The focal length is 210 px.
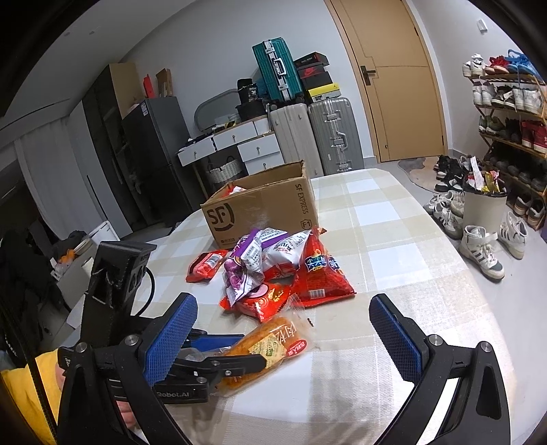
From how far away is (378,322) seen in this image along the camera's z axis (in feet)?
0.31

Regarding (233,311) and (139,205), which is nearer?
(233,311)

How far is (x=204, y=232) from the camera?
0.56 m

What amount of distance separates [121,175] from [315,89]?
256.6 cm

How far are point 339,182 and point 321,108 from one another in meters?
1.29

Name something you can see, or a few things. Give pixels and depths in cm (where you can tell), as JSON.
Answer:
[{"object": "white bin", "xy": [484, 212]}, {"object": "checked tablecloth", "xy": [393, 240], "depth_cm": 30.3}, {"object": "shoe rack", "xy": [506, 113]}, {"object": "roll", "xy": [270, 349], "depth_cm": 19.1}]

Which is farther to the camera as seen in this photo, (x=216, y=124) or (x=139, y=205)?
(x=139, y=205)

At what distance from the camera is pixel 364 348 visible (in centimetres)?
18.1

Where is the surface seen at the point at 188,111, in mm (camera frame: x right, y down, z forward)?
(-1129, -1496, 2008)

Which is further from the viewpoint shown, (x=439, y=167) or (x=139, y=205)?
(x=139, y=205)

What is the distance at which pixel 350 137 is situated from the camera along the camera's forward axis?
1584 mm

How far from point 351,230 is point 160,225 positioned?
2765 mm

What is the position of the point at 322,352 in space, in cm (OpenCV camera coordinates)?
(4.2, 12.1, 19.4)

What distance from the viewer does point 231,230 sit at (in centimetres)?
39.5

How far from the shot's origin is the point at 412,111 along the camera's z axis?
178.2 cm

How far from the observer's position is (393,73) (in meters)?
1.57

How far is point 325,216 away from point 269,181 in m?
0.17

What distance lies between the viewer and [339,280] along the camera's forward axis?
0.24 meters
